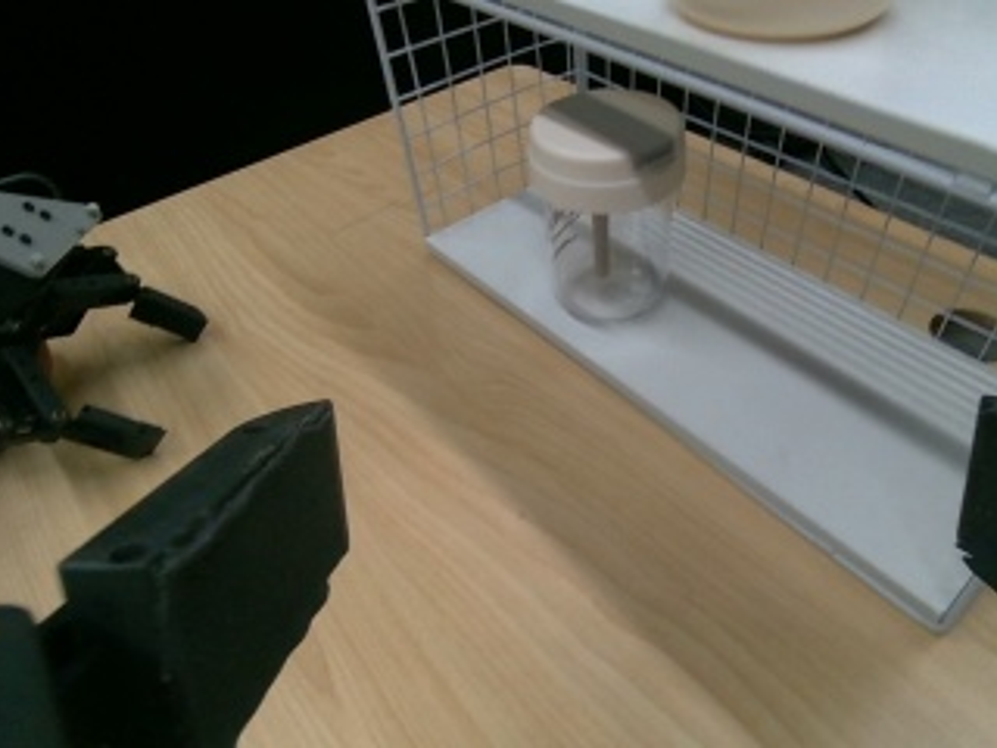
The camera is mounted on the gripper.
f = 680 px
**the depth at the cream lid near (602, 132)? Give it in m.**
Depth: 0.335 m.

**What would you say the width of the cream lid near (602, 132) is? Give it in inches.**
About 3.1 in, judging by the image.

